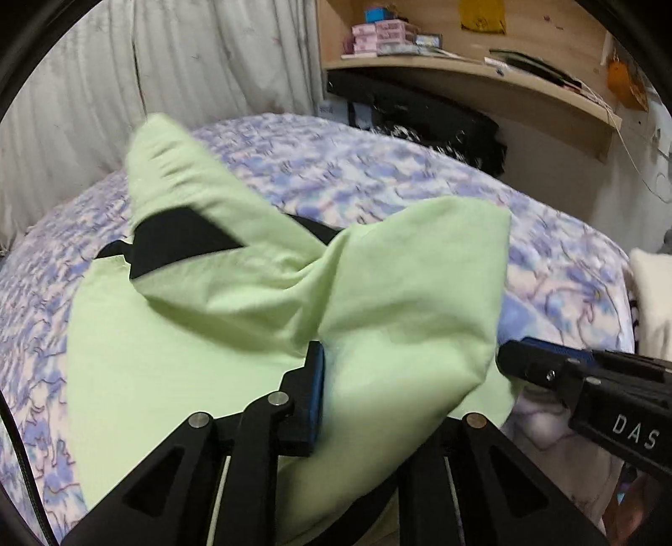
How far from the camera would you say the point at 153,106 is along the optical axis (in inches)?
29.89

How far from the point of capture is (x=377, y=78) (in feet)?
2.593

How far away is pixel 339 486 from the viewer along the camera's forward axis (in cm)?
6.6

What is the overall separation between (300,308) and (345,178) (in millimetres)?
332

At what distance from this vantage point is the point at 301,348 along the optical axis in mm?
134

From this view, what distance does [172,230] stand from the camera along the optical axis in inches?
5.65

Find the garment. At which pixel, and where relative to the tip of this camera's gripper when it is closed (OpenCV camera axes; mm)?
[219, 303], offset (-65, -24, 6)

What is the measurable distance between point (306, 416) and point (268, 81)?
1325mm

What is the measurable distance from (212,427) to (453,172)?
500 mm

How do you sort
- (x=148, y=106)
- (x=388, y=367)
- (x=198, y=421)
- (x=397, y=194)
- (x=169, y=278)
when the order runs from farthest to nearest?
(x=148, y=106), (x=397, y=194), (x=169, y=278), (x=388, y=367), (x=198, y=421)

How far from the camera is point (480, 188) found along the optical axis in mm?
375

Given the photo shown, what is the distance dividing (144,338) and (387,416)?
16.3cm

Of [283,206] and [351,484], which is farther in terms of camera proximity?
[283,206]

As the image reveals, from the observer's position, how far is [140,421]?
0.100m

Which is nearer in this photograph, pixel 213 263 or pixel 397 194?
pixel 213 263

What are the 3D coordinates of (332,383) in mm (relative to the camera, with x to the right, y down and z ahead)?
(-1, 36, 90)

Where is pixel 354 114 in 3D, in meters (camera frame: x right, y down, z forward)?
(0.091, -0.776, 0.991)

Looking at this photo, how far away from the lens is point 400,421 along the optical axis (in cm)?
6.9
